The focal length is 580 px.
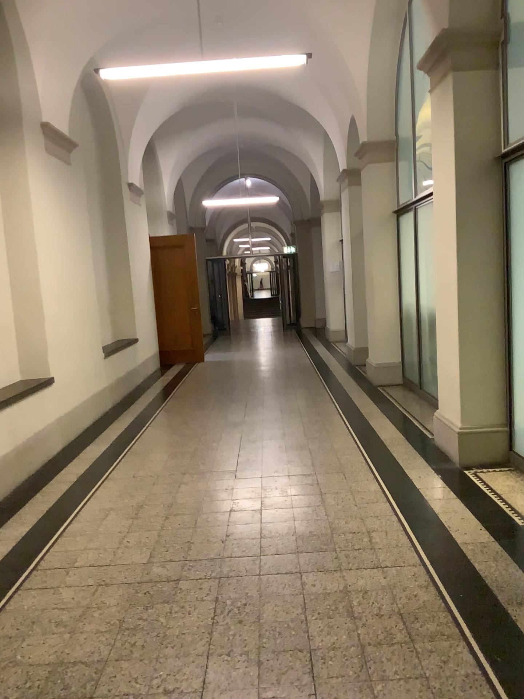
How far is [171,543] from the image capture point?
10.7 ft

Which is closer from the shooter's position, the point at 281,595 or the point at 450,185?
the point at 281,595

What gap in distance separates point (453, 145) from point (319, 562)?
294 cm

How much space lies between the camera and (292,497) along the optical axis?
3836mm

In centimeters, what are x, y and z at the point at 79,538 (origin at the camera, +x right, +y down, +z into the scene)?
(-108, 112, 341)

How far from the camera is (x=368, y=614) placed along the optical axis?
247 centimetres

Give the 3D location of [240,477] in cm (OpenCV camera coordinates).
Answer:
(-17, 96, 426)

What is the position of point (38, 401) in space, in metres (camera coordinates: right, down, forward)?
(-1.85, 0.44, 4.77)

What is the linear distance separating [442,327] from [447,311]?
0.16m

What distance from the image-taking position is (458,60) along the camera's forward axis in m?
3.99

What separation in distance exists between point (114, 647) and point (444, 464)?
2815 millimetres

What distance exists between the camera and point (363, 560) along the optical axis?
2938 millimetres

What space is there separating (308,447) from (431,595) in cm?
233

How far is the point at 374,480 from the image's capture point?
4023 millimetres

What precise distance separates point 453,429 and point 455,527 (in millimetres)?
1154

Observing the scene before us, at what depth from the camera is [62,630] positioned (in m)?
2.50

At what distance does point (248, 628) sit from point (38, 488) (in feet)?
7.78

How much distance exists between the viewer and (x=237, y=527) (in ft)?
11.2

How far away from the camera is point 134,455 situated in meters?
4.94
